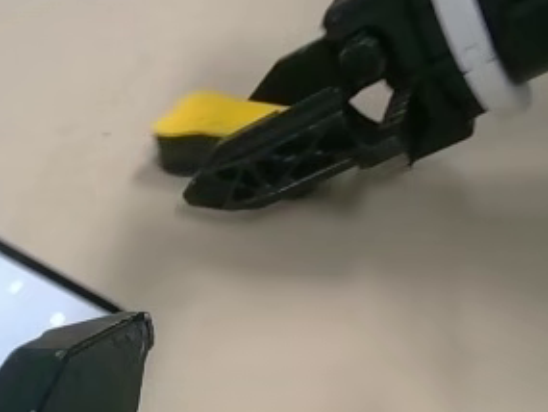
- Tell me the distance between the camera and the point at x=222, y=235. Give it in centimetres. A rough figure will do. Just the number.
= 27
- Tell me the distance between the camera and the point at x=327, y=51. Give it in centimetres. A rough figure will do. Just the number.
= 28
- Tell me the distance between the camera and the point at x=370, y=253. Give it in centimetres. A rough figure will do. Just the number.
= 26
- Tell me the distance between the camera and the point at x=75, y=181. Give it in centimetres. A rough figure will do. Just the number.
= 31
- Tell me the distance between the camera and the point at x=537, y=8. Give it in centimetres. A rough figure will do. Just the number.
= 23
- Tell me the distance between the camera and the point at x=431, y=384. Give it in centimetres. A rough figure will do. Just the number.
= 22
- The point at x=222, y=235 and the point at x=537, y=8: distance in centimetres? A rough figure will do. Just the number.
= 13
- What is the distance between the camera and the point at x=104, y=124 in centimetres? A rough figure will do. Just the number.
= 34
